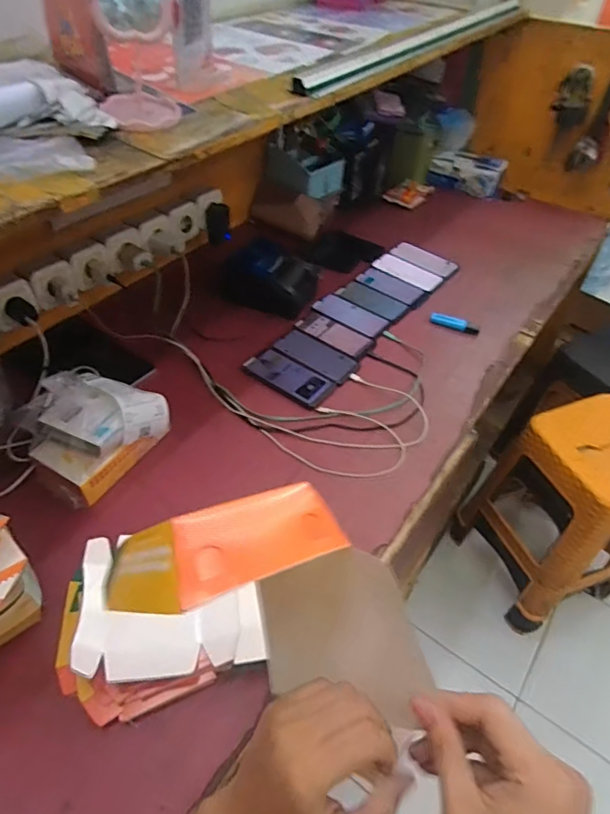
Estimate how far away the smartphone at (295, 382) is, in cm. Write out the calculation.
Edge pixels: (251, 357), (325, 398)
True size across the view ≈ 15.7 cm
Size in pixels = √((325 - 251)² + (398 - 357)²) = 85 px
Focal length ≈ 500 px
Depth = focal length · true size / size in pixels = 500 · 15.7 / 85 = 92.4 cm
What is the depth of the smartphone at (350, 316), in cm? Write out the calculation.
Edge pixels: (318, 301), (382, 333)
True size across the view ≈ 15.3 cm
Size in pixels = √((382 - 318)² + (333 - 301)²) = 72 px
Depth = focal length · true size / size in pixels = 500 · 15.3 / 72 = 106.2 cm
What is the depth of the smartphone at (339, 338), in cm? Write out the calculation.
Edge pixels: (301, 320), (367, 351)
True size across the view ≈ 15.0 cm
Size in pixels = √((367 - 301)² + (351 - 320)²) = 73 px
Depth = focal length · true size / size in pixels = 500 · 15.0 / 73 = 102.7 cm
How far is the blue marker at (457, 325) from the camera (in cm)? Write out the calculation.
Edge pixels: (429, 317), (479, 330)
True size across the view ≈ 10.9 cm
Size in pixels = √((479 - 429)² + (330 - 317)²) = 52 px
Depth = focal length · true size / size in pixels = 500 · 10.9 / 52 = 104.8 cm
